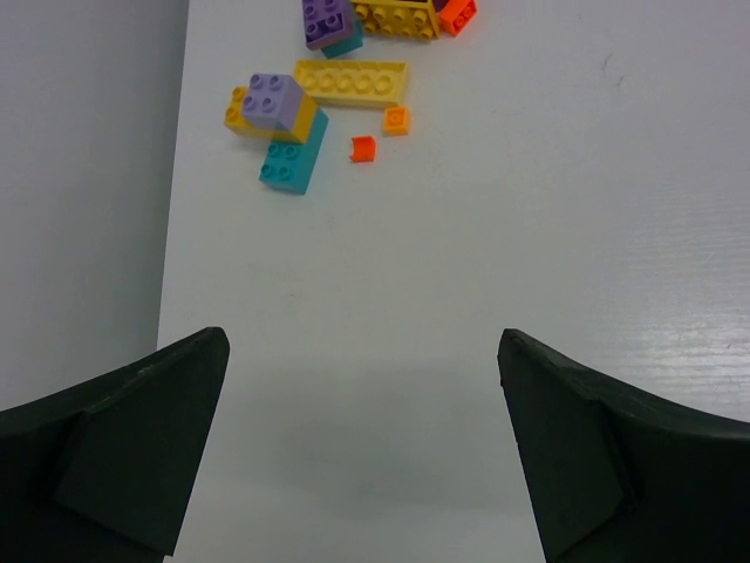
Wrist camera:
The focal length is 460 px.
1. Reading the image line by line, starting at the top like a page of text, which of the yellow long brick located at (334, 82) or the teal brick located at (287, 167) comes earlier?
The yellow long brick.
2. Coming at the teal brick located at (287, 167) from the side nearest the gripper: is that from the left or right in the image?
Right.
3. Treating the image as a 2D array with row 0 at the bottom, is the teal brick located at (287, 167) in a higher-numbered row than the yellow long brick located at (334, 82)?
No.
